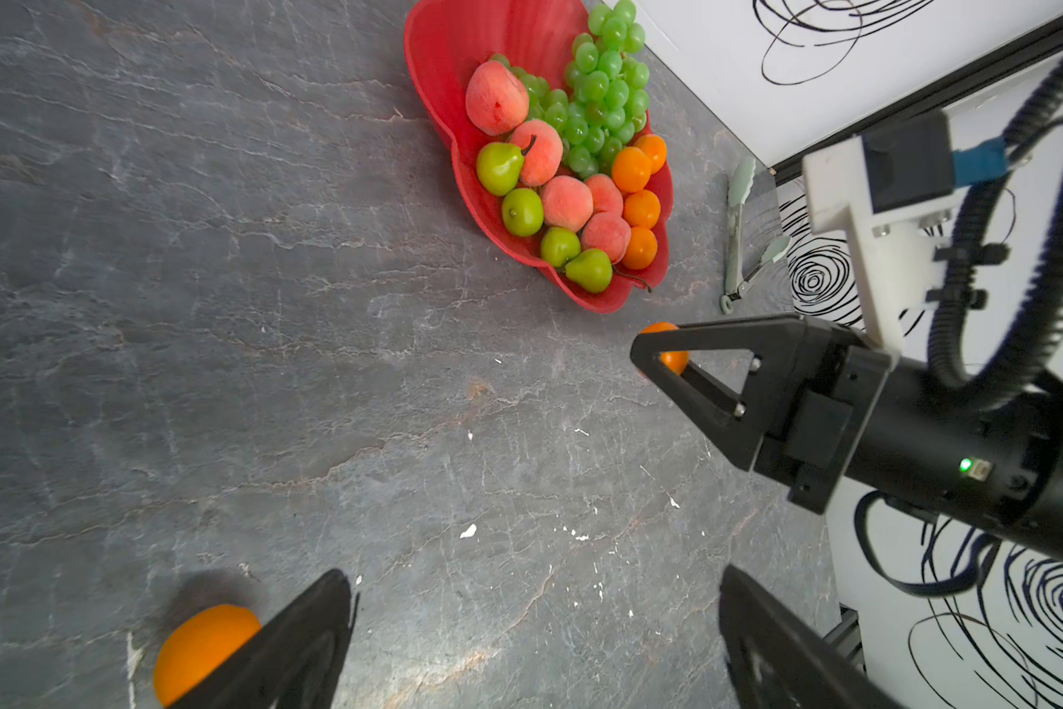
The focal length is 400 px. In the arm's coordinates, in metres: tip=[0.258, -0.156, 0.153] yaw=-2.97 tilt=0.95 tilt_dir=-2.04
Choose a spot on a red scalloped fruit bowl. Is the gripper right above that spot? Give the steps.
Red scalloped fruit bowl: pixel (455, 31)
Going straight down, the gripper lands at: (354, 519)
Error right in the image ≈ 0.026 m
Error up in the image ≈ 0.287 m
Image right, in the arm's axes = (cos(yaw), sin(yaw)) = (cos(-2.97), sin(-2.97)) = (-0.985, -0.171)
Image up, in the arm's axes = (-sin(yaw), cos(yaw)) = (0.171, -0.985)
Move = error right * image right + error up * image up = 0.026 * (-0.985, -0.171) + 0.287 * (0.171, -0.985) = (0.023, -0.287) m
Target = tip + move = (0.258, -0.156) + (0.023, -0.287) = (0.281, -0.443) m
Distance to move = sqrt(0.023^2 + (-0.287)^2) = 0.288 m
Lined up (within 0.02 m)? 0.288 >= 0.02, so no
